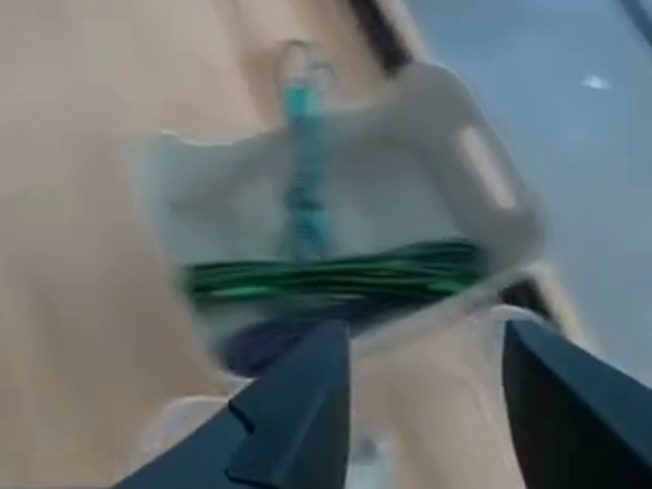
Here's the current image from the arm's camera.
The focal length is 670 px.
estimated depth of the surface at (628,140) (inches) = 63.7
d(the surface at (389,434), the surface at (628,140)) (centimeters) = 149.1
